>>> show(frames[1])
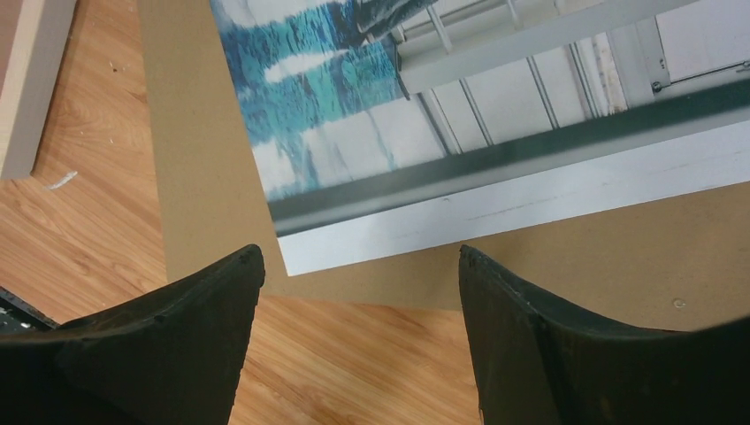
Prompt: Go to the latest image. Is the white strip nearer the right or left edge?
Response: right

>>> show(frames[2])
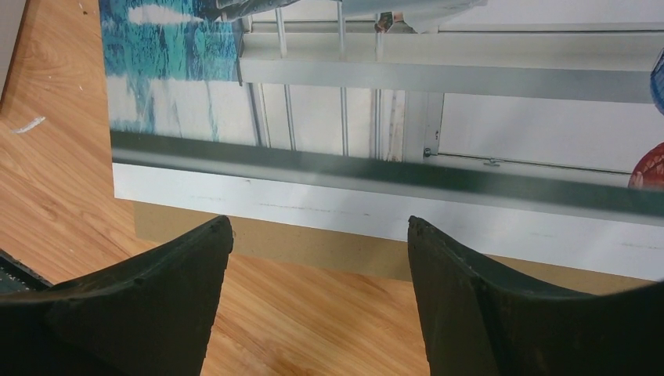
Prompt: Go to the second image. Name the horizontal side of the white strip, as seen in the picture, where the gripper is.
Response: left

